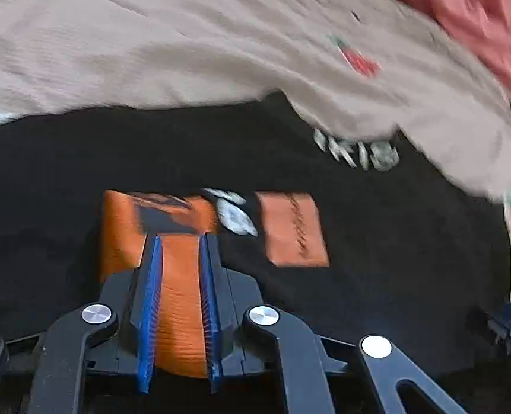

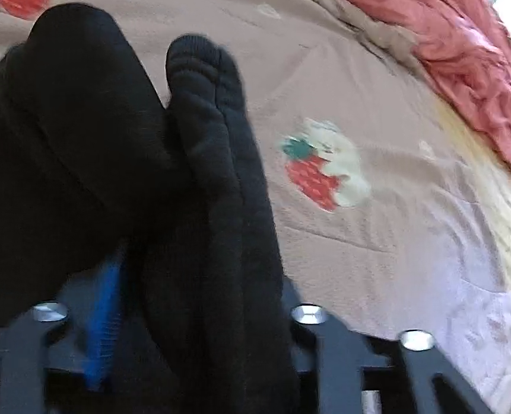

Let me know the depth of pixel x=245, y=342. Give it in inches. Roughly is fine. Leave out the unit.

3

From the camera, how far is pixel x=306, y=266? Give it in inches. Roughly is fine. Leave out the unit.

11

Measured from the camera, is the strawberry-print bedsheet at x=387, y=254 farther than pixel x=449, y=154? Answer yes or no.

No.

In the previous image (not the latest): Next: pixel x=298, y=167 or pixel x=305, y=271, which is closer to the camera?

pixel x=305, y=271

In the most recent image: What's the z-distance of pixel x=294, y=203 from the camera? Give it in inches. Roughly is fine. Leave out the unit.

11

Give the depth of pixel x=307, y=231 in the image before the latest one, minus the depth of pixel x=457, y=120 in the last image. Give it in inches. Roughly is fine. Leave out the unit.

-15

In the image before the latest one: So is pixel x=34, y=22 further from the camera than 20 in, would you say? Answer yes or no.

No.

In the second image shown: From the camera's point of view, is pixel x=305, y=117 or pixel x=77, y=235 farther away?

pixel x=305, y=117

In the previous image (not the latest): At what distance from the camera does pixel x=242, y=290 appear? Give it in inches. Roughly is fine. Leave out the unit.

4

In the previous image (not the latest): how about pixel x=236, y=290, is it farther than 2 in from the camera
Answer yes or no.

Yes.

